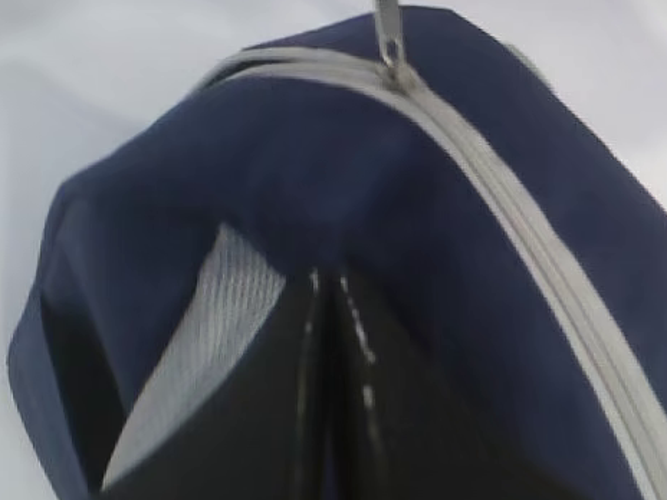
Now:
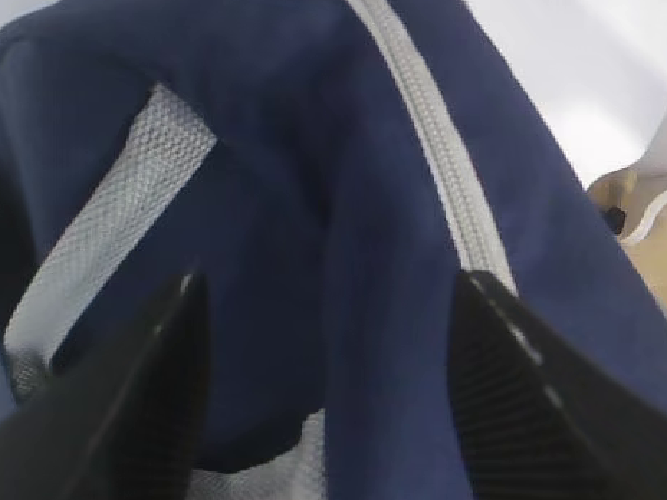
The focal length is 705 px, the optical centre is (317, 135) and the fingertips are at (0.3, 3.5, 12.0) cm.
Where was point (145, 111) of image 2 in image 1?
[213, 253]
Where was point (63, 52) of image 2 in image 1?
[121, 205]
